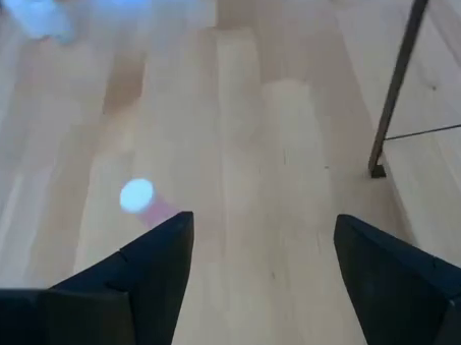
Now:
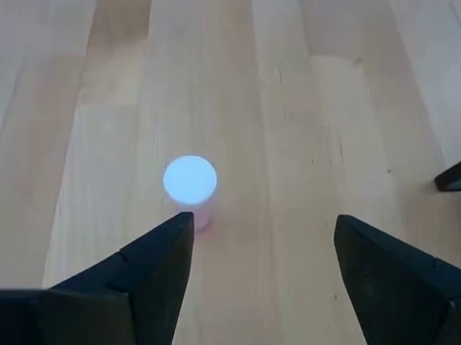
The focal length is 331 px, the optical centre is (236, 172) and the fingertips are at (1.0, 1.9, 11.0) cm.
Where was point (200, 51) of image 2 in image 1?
[178, 99]
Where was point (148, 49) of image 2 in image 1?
[141, 106]
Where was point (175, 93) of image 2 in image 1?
[158, 135]
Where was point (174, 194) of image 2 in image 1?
[128, 208]
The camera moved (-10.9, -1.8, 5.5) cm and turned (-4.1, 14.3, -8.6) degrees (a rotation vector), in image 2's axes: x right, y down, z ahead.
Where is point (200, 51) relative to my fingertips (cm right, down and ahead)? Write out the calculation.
In image 1: (178, 99)
Lens distortion: small
Corrected for the turn = (178, 99) rotated by (4.1, -14.3, 8.6) degrees = (100, 52)
Parallax in x = 100 − 200 = -100 px
Pixels from centre = 100 − 236 = -136 px
Depth = (focal length × move right − pixels from centre × move ahead) ÷ parallax = (331 × (-10.9) − (-136) × 5.5) ÷ (-100) = (-3607.9 − (-748)) ÷ (-100) = -2859.9 ÷ (-100) = 28.6 cm
Right of the camera = (x − centre x) × depth ÷ focal length = (200 − 236) × 28.6 ÷ 331 = -3.1 cm
Down from the camera = (y − centre y) × depth ÷ focal length = (51 − 172) × 28.6 ÷ 331 = -10.5 cm
Offset = (right, down, depth) − fingertips = (-3.1, -10.5, 28.6) − (1.0, 1.9, 11.0) = (-4.1, -12.4, 17.6) cm
Would the fingertips close on that exact spot? no
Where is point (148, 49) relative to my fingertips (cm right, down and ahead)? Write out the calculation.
In image 1: (141, 106)
Lens distortion: small
Corrected for the turn = (141, 106) rotated by (4.1, -14.3, 8.6) degrees = (55, 50)
Parallax in x = 55 − 148 = -93 px
Pixels from centre = 55 − 236 = -181 px
Depth = (focal length × move right − pixels from centre × move ahead) ÷ parallax = (331 × (-10.9) − (-181) × 5.5) ÷ (-93) = (-3607.9 − (-995.5)) ÷ (-93) = -2612.4 ÷ (-93) = 28.1 cm
Right of the camera = (x − centre x) × depth ÷ focal length = (148 − 236) × 28.1 ÷ 331 = -7.5 cm
Down from the camera = (y − centre y) × depth ÷ focal length = (49 − 172) × 28.1 ÷ 331 = -10.4 cm
Offset = (right, down, depth) − fingertips = (-7.5, -10.4, 28.1) − (1.0, 1.9, 11.0) = (-8.5, -12.3, 17.1) cm
Would the fingertips close on that exact spot? no
